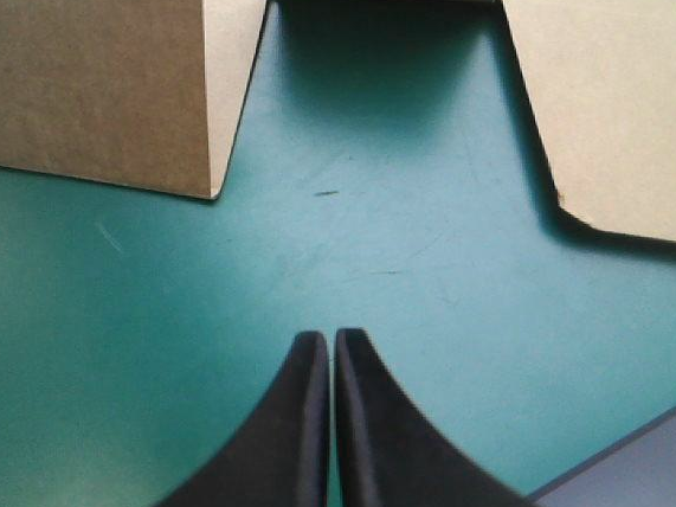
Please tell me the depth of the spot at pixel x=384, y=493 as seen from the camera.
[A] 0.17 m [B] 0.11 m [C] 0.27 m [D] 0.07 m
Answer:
D
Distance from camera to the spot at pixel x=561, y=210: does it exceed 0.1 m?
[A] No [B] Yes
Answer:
B
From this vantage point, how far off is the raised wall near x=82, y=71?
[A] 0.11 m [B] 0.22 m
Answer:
B
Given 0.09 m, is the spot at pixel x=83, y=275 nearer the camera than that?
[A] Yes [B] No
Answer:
B
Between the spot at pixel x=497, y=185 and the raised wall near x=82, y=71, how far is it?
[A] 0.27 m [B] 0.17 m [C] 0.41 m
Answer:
B
